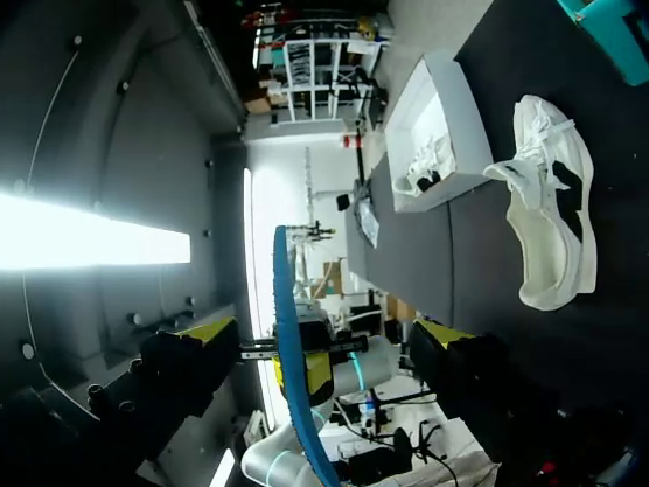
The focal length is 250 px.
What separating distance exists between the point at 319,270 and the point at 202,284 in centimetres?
219.5

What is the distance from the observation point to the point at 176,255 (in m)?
2.09

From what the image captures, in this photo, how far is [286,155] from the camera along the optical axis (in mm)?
4828

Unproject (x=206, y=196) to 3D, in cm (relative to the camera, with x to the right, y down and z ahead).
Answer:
(-233.2, -90.4, 441.6)

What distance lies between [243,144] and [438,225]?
5021mm

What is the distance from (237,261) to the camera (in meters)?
4.68

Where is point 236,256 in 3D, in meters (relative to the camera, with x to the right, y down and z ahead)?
(-1.741, 0.259, 4.678)

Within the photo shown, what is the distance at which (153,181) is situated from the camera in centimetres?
277.4

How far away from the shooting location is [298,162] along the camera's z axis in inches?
188.85

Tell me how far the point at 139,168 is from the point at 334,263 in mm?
3451

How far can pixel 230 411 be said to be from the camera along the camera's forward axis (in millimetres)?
4187

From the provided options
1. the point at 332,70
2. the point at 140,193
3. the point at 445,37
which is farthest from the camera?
the point at 332,70

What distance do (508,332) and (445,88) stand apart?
496mm

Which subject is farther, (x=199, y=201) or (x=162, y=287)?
(x=199, y=201)

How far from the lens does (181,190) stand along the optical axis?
139.52 inches

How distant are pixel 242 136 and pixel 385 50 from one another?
345.5 cm

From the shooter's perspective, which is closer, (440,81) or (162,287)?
(440,81)

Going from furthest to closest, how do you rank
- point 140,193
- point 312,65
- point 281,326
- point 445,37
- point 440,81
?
point 312,65, point 140,193, point 445,37, point 440,81, point 281,326

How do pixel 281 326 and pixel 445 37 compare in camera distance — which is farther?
pixel 445 37

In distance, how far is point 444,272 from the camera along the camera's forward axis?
0.64 metres

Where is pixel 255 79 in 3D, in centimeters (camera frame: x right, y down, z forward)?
(-140.7, -326.6, 404.1)

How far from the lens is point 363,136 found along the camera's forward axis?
14.866ft

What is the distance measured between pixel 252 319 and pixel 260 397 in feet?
5.96
